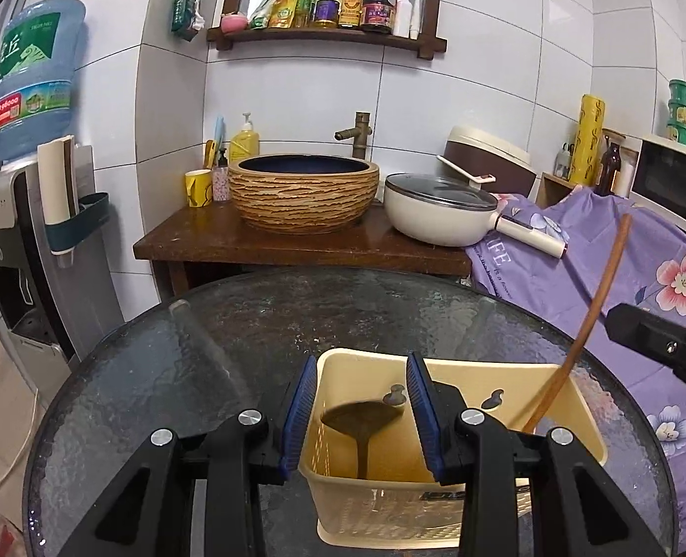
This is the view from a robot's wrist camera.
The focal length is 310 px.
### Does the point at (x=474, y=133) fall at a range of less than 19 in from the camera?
no

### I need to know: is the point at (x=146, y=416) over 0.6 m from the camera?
no

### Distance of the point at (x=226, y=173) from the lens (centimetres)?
82.7

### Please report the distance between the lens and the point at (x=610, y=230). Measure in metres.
0.613

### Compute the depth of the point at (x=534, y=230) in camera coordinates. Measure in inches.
22.7

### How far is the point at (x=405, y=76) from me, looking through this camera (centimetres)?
82.2

